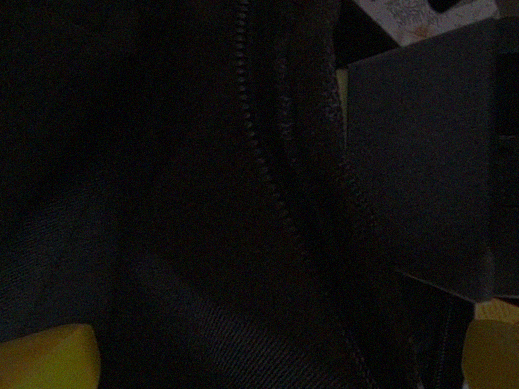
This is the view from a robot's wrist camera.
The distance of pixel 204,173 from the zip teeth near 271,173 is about 2.7 cm.
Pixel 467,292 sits 8.8 cm from the camera.
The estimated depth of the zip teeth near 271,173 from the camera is 8.9 cm.
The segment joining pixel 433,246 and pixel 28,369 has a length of 7.8 cm.
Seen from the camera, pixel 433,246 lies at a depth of 9.1 cm.
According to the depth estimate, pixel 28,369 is 7.4 cm from the camera.
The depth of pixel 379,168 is 9.6 cm.
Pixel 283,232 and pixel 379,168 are 2.6 cm apart.
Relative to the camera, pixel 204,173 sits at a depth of 11.0 cm.
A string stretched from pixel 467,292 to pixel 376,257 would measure 2.1 cm.
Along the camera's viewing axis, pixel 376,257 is 8.5 cm out.
